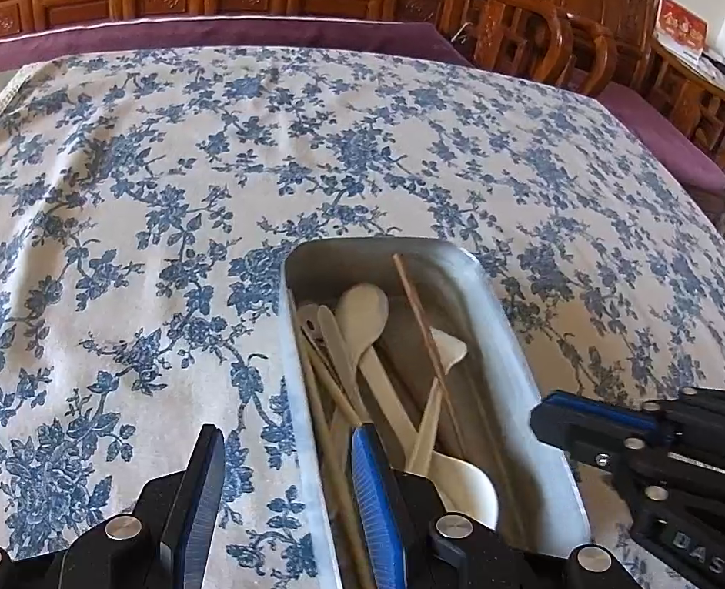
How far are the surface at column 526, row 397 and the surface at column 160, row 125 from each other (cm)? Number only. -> 41.0
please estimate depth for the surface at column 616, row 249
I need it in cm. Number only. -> 44.1
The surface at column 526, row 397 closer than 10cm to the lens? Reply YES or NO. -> NO.
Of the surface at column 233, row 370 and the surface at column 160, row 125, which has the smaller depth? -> surface at column 233, row 370
